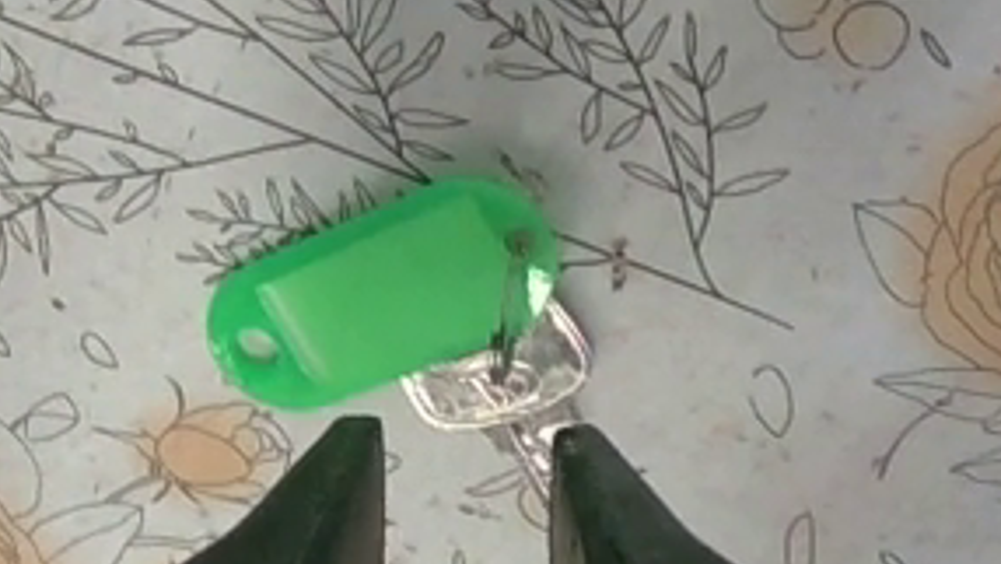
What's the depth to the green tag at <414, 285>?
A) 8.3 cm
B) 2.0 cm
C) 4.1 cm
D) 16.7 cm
D
